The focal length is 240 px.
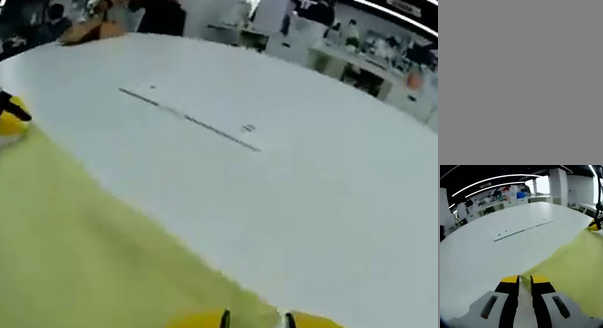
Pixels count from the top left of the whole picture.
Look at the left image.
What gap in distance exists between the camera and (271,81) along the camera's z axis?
1.726ft

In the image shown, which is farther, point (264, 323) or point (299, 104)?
point (299, 104)

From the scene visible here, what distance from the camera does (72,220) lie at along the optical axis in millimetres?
161

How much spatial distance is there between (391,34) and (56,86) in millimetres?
6653

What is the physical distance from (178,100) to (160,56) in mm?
364

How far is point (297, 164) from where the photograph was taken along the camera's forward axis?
0.26 meters

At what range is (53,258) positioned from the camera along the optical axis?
0.432 feet

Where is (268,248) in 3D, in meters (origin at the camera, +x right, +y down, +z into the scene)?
(0.035, 0.061, 0.165)

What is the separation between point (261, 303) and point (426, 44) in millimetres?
6748

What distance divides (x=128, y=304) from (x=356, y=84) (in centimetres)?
494.1

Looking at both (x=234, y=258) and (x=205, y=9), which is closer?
(x=234, y=258)

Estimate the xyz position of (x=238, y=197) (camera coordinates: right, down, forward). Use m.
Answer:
(0.017, 0.029, 0.206)

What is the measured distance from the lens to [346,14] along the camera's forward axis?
15.713 ft

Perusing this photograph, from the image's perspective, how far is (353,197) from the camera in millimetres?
225

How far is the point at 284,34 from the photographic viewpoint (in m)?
2.05

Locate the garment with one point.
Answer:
(45, 270)

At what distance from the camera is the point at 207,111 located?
343 mm

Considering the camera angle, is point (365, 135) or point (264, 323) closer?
point (264, 323)
